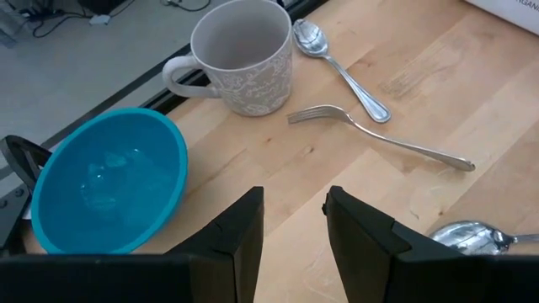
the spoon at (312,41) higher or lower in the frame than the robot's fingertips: Higher.
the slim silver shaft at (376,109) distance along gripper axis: 21.5 cm.
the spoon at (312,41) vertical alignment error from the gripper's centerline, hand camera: 7.2 cm up.
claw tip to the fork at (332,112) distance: 22.8 cm.
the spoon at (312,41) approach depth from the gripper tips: 28.6 cm.
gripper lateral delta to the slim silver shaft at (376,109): 11.0 cm right.
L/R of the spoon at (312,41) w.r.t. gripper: Right.
